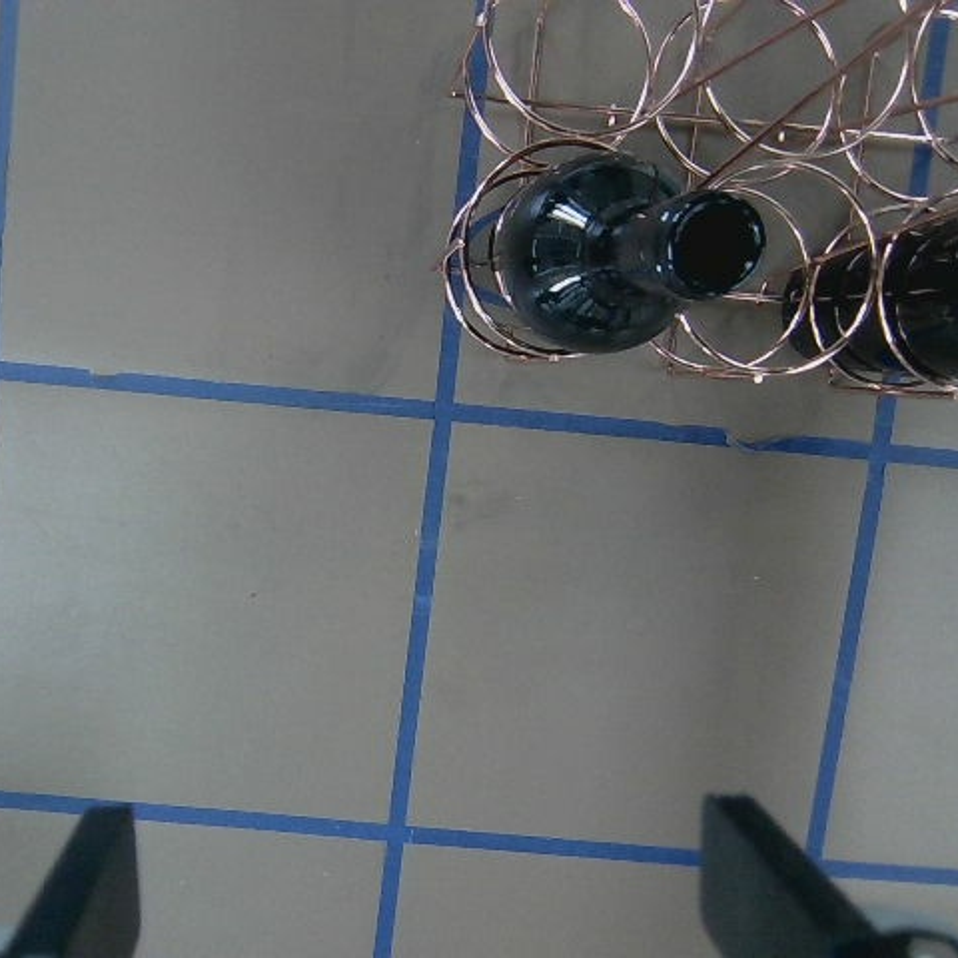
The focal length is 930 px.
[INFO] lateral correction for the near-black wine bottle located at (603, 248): Right.
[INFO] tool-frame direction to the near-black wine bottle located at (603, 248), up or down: Up.
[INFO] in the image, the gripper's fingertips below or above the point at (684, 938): Above.
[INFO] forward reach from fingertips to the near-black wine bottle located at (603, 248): 148 mm.
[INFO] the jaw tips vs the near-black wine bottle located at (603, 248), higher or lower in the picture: Lower.
